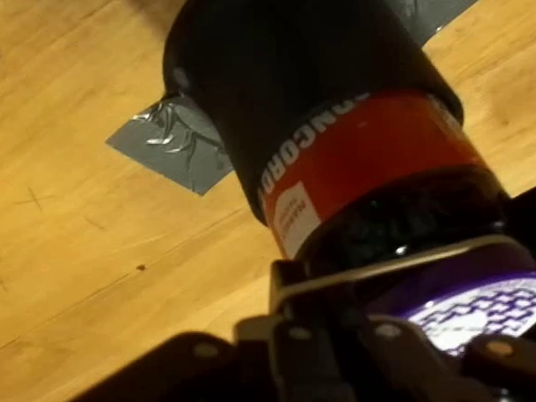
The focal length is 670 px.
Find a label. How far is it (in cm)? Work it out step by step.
Pixel: (384, 136)
Opposite edges: (262, 205), (450, 115)
Apparent span = √((450 − 262)² + (205 − 115)²) = 208 px
Physical span ≈ 6.6 cm
Distance from the camera = focal length × physical span ÷ apparent span = 670 × 6.6 ÷ 208 = 21.3 cm
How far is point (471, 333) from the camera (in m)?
0.20
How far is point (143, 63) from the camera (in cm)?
26.8
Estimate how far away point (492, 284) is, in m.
0.18
